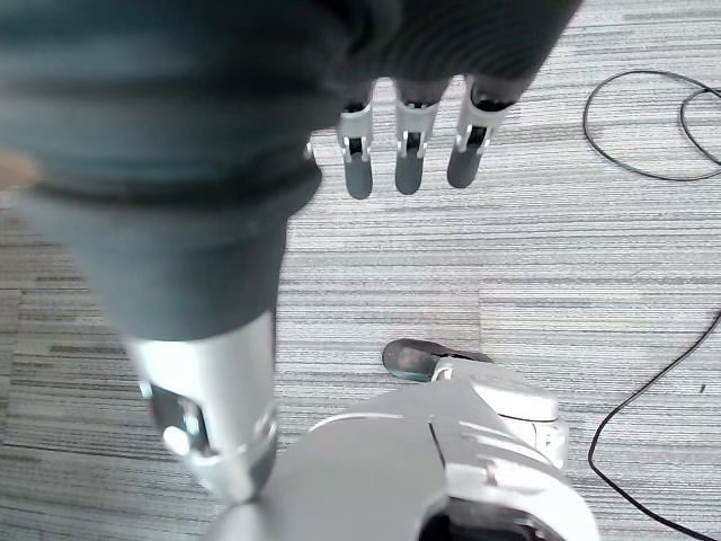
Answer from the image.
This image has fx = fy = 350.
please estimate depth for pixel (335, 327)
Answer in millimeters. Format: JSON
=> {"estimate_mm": 581}
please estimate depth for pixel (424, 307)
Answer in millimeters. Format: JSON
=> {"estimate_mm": 569}
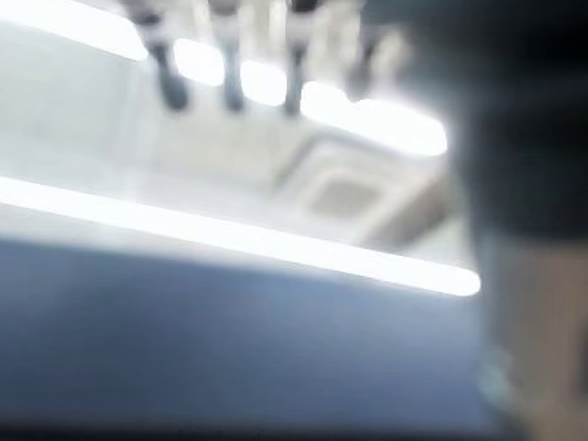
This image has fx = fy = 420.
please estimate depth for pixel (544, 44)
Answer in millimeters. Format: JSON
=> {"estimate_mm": 64}
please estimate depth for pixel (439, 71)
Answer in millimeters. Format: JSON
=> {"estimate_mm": 67}
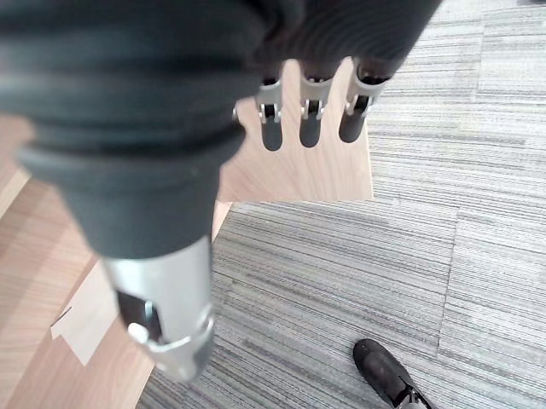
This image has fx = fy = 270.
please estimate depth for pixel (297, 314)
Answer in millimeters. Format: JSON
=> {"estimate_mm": 557}
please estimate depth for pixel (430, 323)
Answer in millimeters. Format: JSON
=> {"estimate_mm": 484}
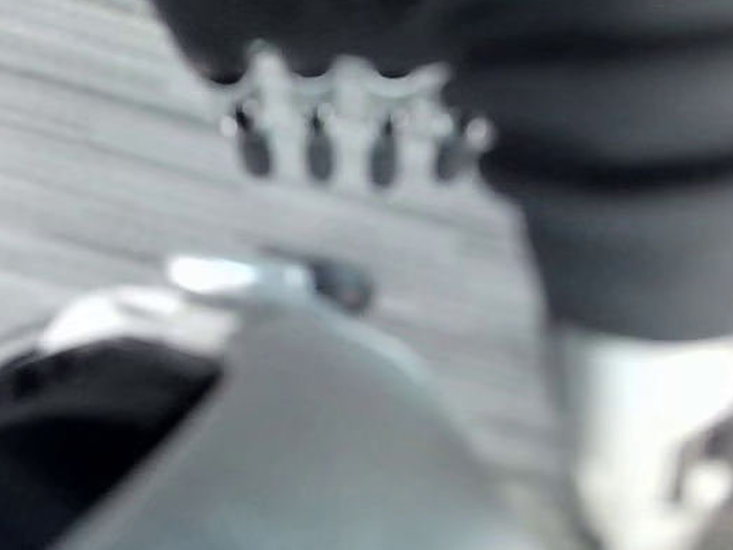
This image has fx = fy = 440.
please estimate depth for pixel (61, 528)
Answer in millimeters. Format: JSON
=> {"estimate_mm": 92}
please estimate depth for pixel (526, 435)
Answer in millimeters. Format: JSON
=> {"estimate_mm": 693}
